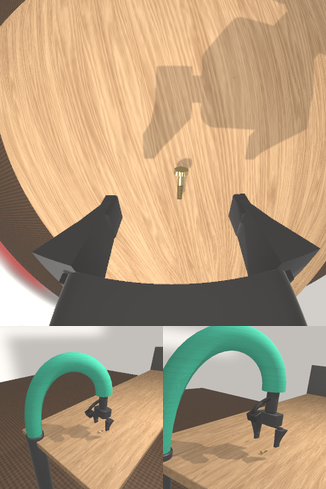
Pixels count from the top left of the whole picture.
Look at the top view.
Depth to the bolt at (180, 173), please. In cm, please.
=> ~13.3cm
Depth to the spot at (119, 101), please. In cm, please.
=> ~12.5cm
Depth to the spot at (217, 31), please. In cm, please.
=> ~9.5cm
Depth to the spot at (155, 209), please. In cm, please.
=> ~16.4cm
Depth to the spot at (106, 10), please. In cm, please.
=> ~9.2cm
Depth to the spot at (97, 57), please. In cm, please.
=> ~11.1cm
